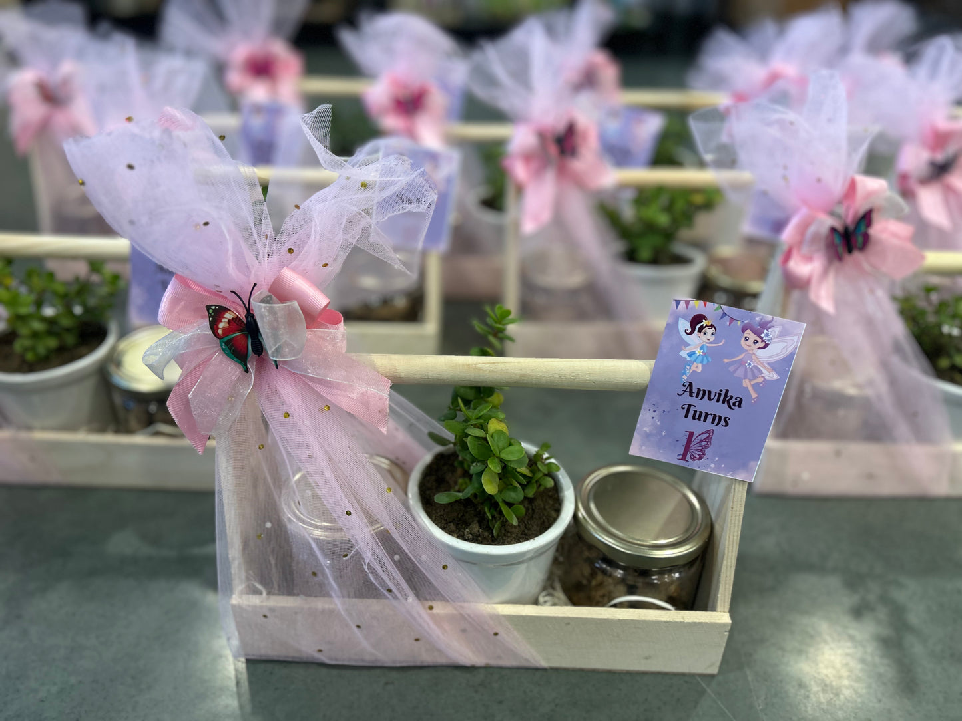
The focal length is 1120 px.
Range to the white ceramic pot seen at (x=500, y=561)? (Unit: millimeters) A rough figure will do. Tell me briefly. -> Close to 558 millimeters.
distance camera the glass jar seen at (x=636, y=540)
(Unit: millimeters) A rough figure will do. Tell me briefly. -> The glass jar seen at (x=636, y=540) sits about 576 millimeters away.
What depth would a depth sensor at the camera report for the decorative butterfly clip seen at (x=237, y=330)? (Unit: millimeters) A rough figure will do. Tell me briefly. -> The depth is 525 millimeters.
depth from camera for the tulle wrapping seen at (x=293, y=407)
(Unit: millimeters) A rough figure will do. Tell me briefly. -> 540 millimeters from the camera.
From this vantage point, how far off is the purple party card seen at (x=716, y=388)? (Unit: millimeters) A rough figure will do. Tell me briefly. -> Maybe 537 millimeters.
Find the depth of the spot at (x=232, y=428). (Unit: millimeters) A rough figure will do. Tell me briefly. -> It's roughly 551 millimeters from the lens.
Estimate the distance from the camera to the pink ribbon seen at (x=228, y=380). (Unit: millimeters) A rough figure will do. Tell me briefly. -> Around 537 millimeters.
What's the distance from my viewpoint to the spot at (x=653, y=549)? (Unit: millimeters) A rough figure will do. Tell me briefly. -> Looks like 571 millimeters.
